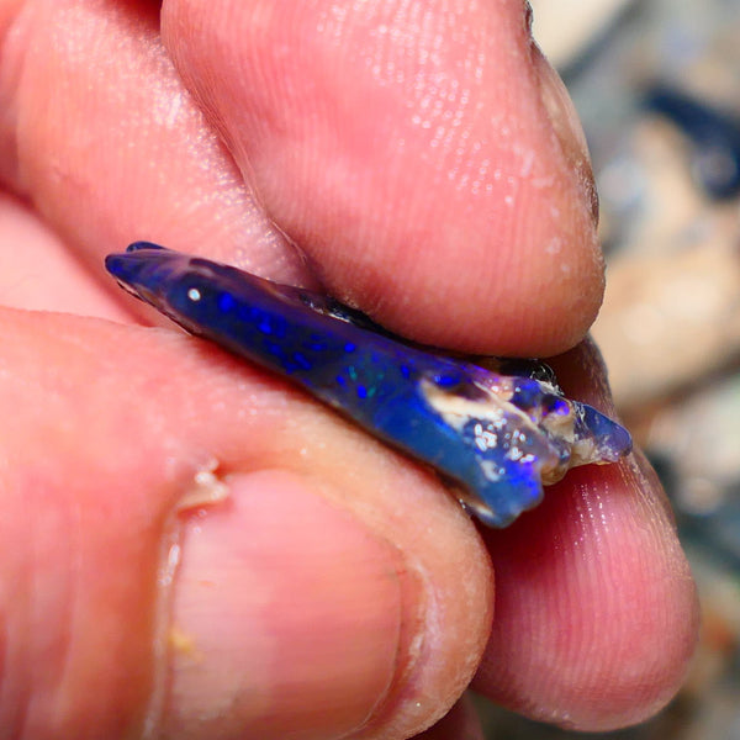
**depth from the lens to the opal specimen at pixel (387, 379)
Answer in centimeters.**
7.0 centimeters

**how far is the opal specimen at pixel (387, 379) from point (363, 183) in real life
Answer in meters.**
0.011 meters

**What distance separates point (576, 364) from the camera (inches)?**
3.3 inches

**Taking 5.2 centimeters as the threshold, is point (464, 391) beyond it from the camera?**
yep

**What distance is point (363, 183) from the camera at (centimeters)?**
7.3 centimeters

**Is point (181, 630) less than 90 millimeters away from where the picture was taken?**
yep

